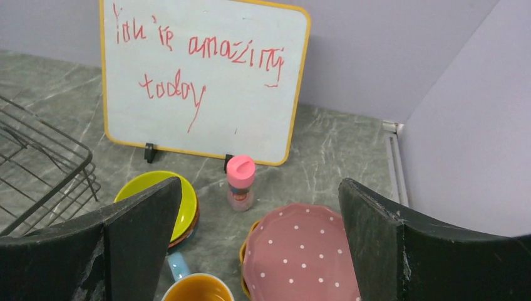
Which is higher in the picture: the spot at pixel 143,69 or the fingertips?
the spot at pixel 143,69
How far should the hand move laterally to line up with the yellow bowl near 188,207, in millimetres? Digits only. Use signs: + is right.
-117
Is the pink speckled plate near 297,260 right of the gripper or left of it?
right
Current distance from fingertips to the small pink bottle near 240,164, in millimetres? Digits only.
245
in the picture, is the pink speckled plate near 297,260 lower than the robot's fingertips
yes
